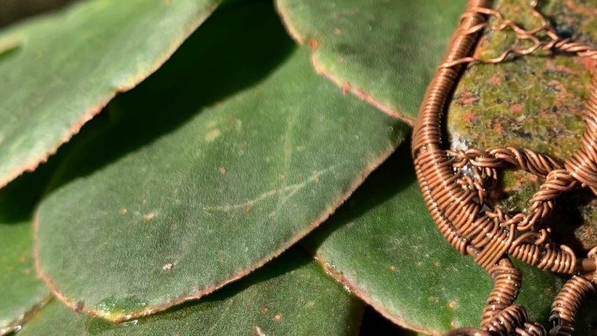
**What distance separates the thick green leaf near (204, 170) from the wire wrapped pendant near (545, 37)?**
1.3 in

